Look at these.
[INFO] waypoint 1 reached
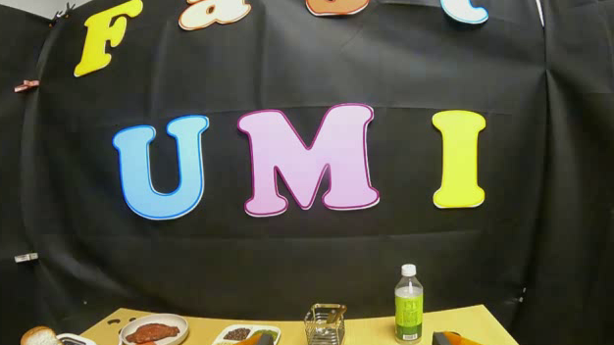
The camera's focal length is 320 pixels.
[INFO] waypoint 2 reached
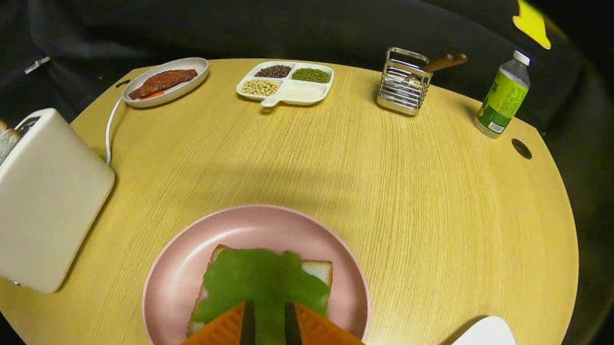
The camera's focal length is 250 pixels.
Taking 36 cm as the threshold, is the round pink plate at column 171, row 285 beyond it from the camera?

no

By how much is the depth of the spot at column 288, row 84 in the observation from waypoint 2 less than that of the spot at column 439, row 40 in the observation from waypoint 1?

37.9 cm

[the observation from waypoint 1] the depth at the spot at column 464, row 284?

80.5 cm

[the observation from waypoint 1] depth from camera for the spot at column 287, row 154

82.7 cm

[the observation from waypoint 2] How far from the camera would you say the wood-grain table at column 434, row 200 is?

28.0 cm

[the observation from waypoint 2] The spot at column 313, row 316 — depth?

11.8 cm

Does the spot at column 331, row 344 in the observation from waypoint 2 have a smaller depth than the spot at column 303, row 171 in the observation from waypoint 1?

yes

